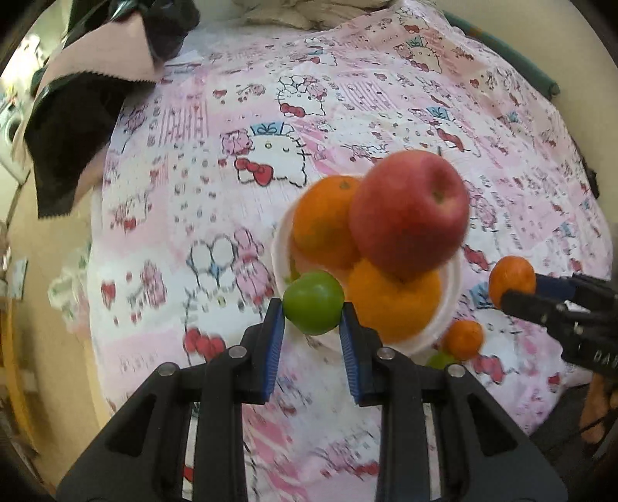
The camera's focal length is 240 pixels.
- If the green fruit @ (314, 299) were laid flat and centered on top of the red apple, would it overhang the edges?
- No
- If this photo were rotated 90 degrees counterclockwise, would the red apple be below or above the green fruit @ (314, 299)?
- Above
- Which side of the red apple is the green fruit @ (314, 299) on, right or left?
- Left
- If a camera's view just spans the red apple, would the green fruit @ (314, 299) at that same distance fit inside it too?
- Yes
